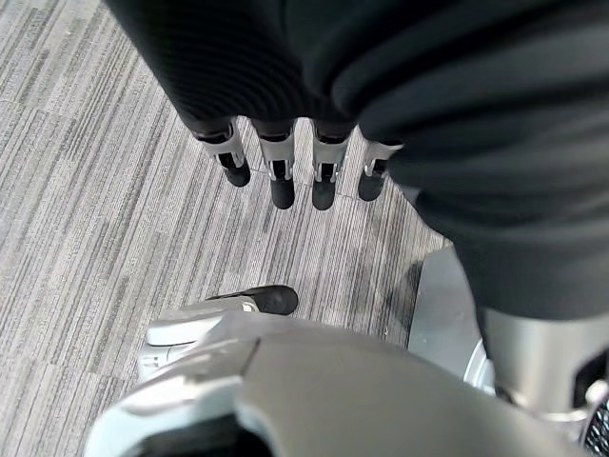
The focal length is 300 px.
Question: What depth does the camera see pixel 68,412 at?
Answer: 493 mm.

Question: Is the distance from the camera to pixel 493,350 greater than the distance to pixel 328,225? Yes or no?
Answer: No.

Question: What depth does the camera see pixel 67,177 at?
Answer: 547 mm.

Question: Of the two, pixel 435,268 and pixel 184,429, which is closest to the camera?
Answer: Pixel 184,429.

